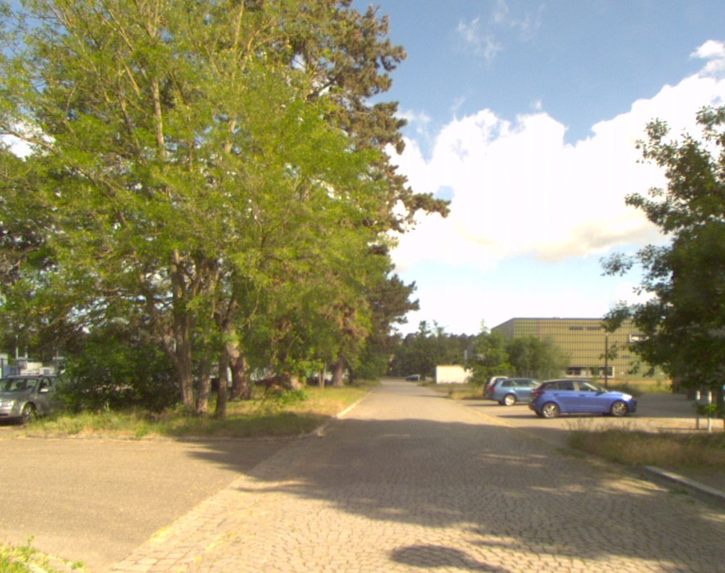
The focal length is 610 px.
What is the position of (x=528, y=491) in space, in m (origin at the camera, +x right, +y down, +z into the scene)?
(2.38, 2.90, 8.14)

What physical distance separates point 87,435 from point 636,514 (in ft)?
41.5

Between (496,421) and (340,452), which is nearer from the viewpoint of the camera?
(340,452)

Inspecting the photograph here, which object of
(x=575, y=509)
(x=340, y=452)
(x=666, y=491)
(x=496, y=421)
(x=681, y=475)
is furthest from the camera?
(x=496, y=421)

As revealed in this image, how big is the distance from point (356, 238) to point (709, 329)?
770 cm

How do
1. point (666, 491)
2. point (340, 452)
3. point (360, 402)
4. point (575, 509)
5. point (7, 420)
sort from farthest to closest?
point (360, 402) → point (7, 420) → point (340, 452) → point (666, 491) → point (575, 509)

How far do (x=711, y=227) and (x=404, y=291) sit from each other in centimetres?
3682

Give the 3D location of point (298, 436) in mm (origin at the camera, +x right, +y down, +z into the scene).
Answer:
(-1586, 3843, 15106)

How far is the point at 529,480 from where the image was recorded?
9123mm

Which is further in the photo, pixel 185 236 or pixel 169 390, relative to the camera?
pixel 169 390

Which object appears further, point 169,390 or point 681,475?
point 169,390

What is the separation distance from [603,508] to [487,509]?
5.12 feet

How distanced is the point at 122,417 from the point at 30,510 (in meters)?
8.67

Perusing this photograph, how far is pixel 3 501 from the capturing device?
786 cm

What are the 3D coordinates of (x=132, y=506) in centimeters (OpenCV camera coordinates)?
(-292, 280, 754)

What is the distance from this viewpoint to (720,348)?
10080 millimetres

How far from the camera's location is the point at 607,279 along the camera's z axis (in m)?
12.0

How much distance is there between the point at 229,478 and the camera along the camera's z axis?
9628 millimetres

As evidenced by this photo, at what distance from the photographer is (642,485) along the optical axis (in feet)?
29.7

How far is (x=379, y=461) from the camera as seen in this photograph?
37.0 ft

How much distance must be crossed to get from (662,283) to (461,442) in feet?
19.5

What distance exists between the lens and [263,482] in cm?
949

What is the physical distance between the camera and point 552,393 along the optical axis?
871 inches
